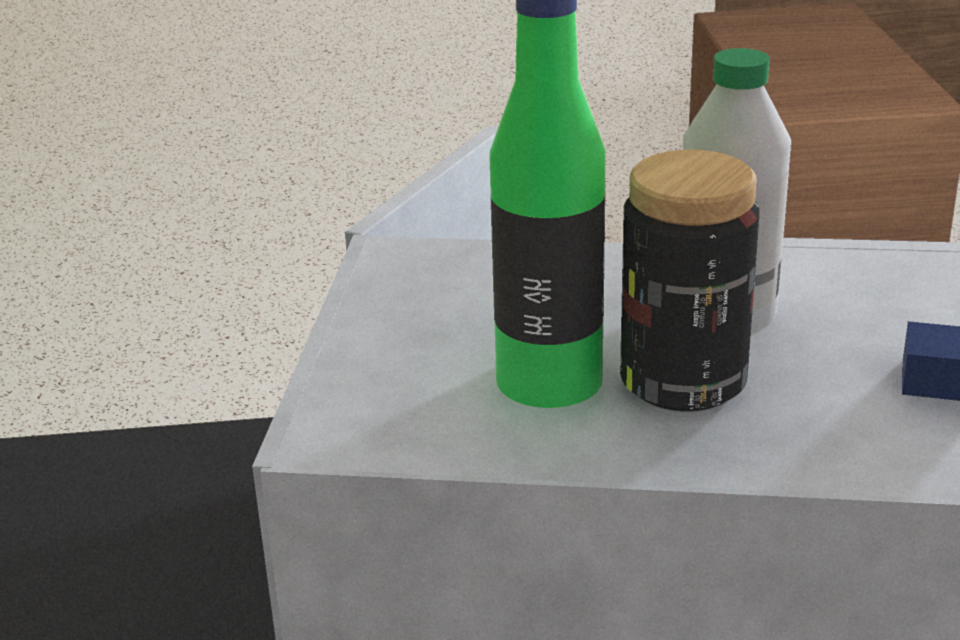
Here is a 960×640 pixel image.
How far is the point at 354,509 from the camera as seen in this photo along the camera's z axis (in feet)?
2.457

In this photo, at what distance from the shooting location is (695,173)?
0.740 metres

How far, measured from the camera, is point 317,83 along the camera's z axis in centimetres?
428.0

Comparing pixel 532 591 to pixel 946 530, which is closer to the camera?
pixel 946 530

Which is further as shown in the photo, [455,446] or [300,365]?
[300,365]

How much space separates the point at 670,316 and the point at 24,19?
4.579 m

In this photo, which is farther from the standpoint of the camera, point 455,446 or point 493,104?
point 493,104

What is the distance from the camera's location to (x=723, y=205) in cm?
71.7

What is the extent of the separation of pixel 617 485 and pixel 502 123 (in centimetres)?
19.1

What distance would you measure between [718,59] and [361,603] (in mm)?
355

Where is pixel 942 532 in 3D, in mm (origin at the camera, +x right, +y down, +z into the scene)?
(228, 105, 711)

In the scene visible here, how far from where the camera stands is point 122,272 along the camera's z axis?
3.274 meters

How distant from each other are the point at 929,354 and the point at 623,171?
2923 millimetres

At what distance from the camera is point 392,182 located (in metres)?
3.652

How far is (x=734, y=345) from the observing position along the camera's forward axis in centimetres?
76.1

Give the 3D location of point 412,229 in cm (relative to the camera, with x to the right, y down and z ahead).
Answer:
(-4.9, -6.5, 103.7)

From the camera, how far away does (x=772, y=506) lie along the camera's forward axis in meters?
0.716
